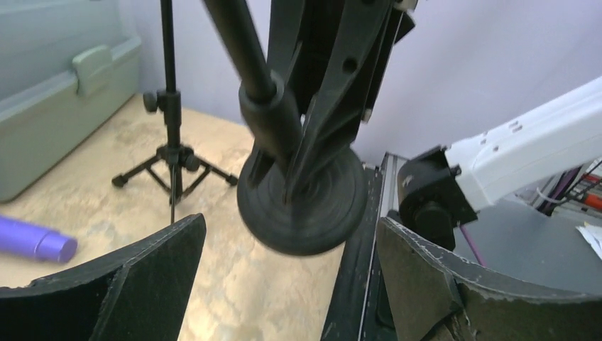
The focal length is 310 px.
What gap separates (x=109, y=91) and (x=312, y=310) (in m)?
0.499

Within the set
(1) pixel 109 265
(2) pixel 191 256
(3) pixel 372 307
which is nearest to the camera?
(1) pixel 109 265

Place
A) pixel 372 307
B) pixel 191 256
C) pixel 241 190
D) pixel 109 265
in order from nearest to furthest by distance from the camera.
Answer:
pixel 109 265 → pixel 191 256 → pixel 241 190 → pixel 372 307

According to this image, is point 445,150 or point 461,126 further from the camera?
point 461,126

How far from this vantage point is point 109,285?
7.5 cm

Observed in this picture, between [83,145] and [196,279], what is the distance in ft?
1.059

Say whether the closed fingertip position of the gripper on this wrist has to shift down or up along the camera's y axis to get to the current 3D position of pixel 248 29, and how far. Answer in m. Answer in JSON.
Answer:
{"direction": "up", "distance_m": 0.065}

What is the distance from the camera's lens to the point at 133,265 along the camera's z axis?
0.282 feet

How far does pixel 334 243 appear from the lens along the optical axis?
23.0cm

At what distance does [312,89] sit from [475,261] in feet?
1.243

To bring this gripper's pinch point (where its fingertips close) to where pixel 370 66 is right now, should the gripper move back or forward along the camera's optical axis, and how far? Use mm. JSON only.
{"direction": "forward", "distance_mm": 28}

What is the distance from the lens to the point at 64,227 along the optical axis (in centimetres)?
34.9

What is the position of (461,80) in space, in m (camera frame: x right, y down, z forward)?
(0.276, -0.161, 0.536)

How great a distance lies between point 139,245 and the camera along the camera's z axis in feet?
0.330

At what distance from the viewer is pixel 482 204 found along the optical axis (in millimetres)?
300

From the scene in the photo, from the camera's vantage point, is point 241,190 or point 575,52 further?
point 575,52

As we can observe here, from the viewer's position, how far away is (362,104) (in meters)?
0.197

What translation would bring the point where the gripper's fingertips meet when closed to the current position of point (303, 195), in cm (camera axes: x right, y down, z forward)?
(0.6, -0.6, 8.4)

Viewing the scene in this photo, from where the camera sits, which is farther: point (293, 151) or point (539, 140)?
point (539, 140)

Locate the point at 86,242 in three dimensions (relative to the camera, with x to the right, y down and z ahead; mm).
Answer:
(-243, 79, 339)

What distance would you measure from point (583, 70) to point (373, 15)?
20.76 inches

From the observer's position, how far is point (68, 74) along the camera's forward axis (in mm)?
415

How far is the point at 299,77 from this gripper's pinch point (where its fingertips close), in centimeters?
8.4

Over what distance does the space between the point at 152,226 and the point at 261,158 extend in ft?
0.896

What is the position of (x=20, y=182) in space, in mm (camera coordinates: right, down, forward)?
(-341, 13, 363)

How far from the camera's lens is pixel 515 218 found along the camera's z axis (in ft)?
1.749

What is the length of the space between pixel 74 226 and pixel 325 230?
311 mm
